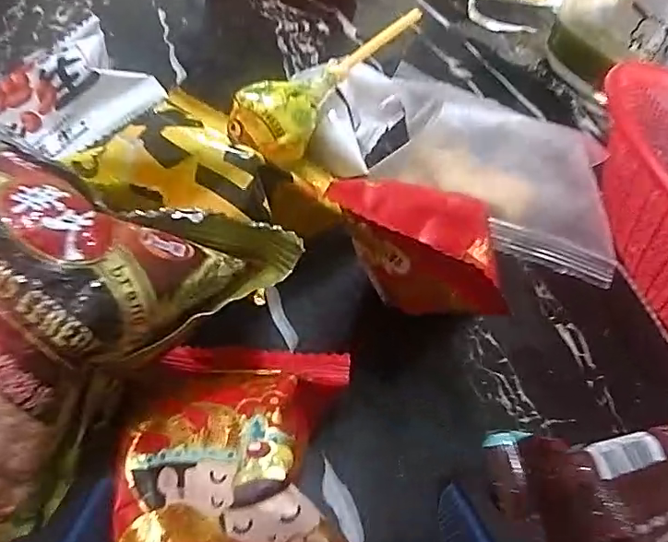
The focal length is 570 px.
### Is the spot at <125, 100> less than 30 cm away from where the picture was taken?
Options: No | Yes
Yes

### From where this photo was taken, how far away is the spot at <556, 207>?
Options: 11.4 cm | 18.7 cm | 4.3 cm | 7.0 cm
18.7 cm

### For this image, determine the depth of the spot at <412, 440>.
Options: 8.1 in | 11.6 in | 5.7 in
5.7 in

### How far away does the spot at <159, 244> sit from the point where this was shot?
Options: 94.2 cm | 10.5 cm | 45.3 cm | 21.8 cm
10.5 cm

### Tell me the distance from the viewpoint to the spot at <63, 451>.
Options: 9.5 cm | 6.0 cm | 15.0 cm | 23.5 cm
9.5 cm

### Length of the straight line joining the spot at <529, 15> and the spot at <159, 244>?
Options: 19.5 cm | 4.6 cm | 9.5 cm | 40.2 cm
40.2 cm

